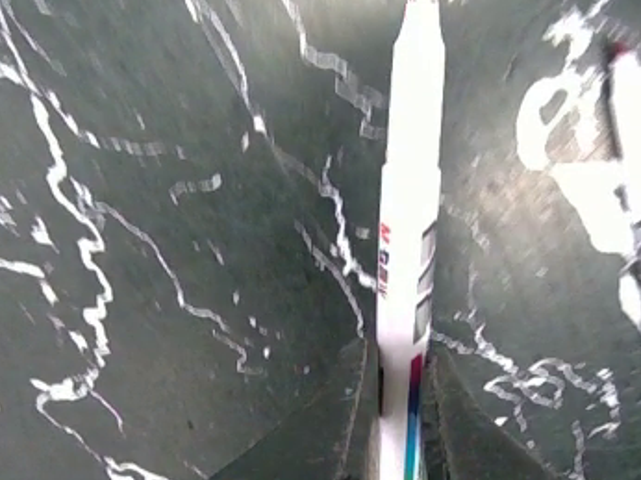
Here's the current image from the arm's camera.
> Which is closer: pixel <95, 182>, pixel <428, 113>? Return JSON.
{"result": "pixel <428, 113>"}
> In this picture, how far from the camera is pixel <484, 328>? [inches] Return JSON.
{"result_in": 7.3}
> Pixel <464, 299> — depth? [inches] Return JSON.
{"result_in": 7.3}
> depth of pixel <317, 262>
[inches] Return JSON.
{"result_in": 7.3}
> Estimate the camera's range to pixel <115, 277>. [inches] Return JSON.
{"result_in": 7.5}
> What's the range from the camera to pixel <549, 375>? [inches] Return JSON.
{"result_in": 7.4}
